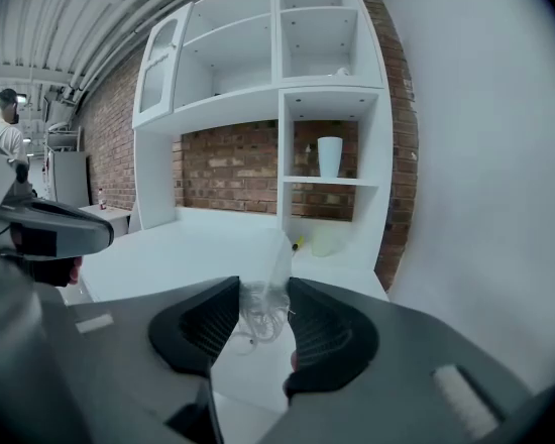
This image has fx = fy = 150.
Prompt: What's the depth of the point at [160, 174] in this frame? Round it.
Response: 68 cm

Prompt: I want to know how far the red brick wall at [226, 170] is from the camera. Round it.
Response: 77 cm

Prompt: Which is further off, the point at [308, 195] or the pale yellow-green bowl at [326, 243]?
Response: the point at [308, 195]

